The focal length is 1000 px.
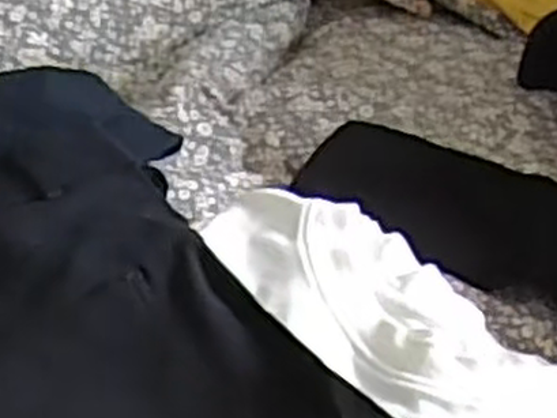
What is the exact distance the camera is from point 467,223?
71.3cm

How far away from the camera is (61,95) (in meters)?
0.625

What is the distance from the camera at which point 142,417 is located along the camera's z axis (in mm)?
453

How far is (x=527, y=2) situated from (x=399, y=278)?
0.520m

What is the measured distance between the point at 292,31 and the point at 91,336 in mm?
494

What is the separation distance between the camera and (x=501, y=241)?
70.2 cm

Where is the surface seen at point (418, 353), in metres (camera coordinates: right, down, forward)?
(0.069, 0.071, 0.490)

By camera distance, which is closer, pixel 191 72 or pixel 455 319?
pixel 455 319

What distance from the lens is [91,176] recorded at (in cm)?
53.4

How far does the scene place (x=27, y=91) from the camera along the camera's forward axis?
62.8 cm

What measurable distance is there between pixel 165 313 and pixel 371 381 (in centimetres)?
10.5

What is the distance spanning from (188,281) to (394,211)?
0.885ft

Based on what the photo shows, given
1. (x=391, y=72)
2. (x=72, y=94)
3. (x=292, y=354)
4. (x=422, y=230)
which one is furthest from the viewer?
(x=391, y=72)

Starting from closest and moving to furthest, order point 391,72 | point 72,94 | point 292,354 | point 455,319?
point 292,354 → point 455,319 → point 72,94 → point 391,72

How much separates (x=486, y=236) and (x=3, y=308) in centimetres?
36.1

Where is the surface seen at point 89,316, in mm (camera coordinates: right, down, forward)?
(-90, 51, 481)

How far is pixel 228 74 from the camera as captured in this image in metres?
0.780

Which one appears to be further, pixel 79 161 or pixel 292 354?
pixel 79 161

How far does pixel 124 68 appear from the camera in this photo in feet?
2.747

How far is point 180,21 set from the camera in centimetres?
86.5

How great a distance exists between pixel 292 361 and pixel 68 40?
0.450 m

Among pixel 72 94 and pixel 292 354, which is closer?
pixel 292 354

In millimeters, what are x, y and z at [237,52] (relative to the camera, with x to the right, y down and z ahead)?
(-33, -128, 817)
